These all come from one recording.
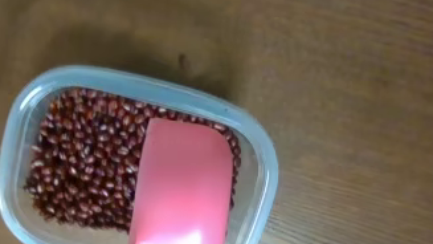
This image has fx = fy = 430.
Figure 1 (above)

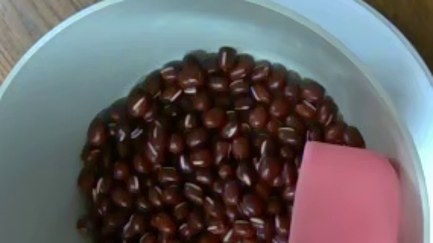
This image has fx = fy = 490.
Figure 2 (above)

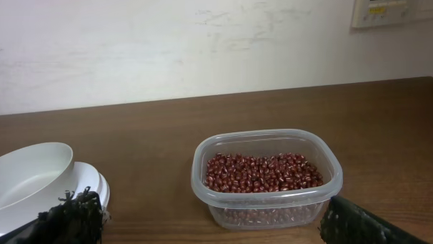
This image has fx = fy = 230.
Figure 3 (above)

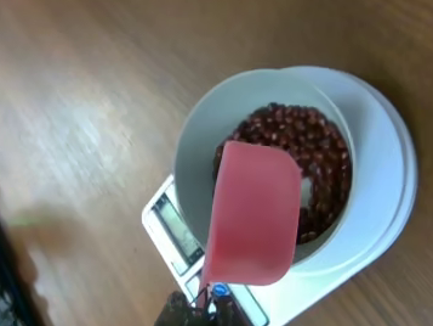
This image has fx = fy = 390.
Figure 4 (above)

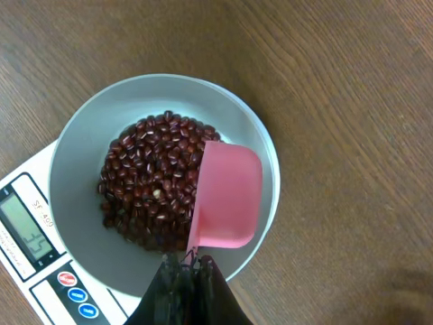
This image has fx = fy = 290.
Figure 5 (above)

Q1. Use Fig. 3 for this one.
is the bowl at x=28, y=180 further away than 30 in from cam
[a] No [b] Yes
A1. a

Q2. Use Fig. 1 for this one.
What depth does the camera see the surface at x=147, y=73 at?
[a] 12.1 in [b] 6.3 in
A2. a

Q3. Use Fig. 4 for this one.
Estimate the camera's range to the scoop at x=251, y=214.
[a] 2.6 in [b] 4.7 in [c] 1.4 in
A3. b

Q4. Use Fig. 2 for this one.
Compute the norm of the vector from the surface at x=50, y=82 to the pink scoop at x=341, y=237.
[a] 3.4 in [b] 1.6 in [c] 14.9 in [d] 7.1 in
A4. a

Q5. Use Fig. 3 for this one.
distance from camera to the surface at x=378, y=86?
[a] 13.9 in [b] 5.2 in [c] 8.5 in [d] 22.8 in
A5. d

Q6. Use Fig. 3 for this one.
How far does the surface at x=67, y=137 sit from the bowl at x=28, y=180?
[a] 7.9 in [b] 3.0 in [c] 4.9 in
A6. a

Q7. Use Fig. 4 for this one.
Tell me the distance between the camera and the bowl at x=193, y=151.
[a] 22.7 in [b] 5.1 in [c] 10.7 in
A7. c

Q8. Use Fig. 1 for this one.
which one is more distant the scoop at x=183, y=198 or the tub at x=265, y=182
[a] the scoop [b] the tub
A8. b

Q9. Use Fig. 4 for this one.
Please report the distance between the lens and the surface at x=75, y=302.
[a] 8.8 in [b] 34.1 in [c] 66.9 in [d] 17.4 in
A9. d

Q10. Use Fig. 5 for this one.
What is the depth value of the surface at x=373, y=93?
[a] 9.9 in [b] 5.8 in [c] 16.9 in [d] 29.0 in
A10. a

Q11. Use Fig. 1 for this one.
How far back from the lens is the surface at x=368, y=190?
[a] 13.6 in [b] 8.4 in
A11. a

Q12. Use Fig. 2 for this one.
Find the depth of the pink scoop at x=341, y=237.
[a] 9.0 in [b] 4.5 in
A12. b

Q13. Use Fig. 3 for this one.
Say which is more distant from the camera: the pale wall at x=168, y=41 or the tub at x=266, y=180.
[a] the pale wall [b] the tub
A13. a

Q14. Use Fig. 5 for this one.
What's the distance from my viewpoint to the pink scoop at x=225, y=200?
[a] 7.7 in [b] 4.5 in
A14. b

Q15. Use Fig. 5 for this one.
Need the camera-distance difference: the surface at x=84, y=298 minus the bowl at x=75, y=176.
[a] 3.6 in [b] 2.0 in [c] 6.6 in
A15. b

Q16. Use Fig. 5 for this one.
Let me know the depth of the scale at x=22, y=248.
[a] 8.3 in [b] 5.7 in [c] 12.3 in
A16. a

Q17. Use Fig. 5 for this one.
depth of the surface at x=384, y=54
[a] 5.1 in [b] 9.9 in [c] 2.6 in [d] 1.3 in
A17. b

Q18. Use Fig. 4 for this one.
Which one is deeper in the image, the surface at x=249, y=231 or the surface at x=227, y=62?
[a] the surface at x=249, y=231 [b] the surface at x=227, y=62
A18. b

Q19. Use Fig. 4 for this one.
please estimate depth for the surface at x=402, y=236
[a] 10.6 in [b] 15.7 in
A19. a

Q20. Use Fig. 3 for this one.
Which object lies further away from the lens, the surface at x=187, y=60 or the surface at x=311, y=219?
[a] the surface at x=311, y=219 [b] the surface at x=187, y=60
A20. b

